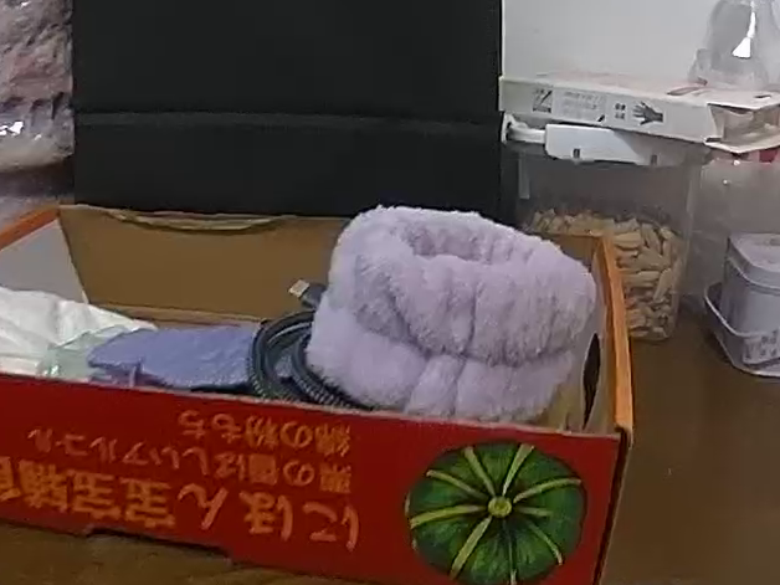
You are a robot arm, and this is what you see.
How wide is the fluffy purple cloth at pixel (468,317) where the fingers would close on it?
(1) 0.045 m
(2) 0.086 m
(2)

How much distance separates the camera from the fluffy purple cloth at pixel (468,317)?
(1) 1.815 m
(2) 0.972 m
(3) 0.279 m
(4) 0.521 m
(3)

